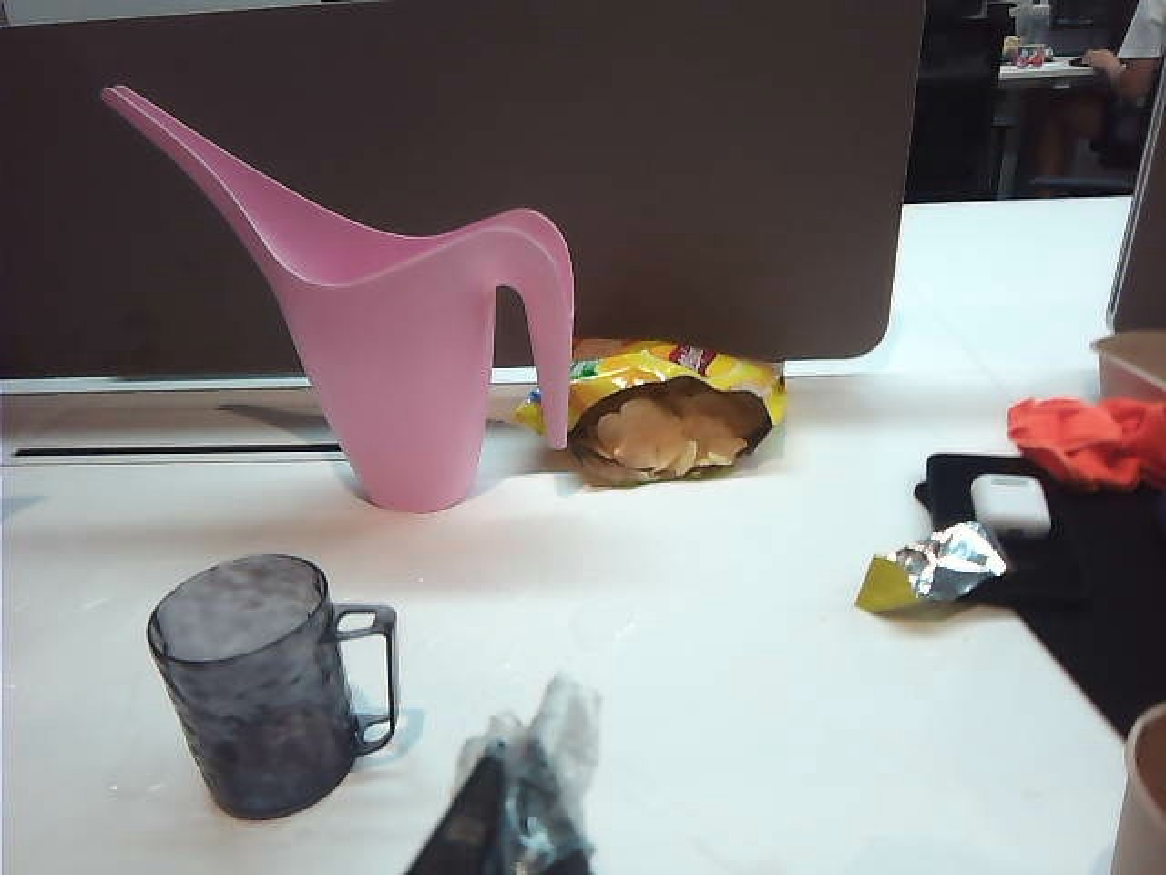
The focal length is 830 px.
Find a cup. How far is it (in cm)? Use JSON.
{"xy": [270, 682], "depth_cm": 35.8}
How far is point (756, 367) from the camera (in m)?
0.687
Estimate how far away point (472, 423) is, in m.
0.603
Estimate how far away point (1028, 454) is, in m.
0.607
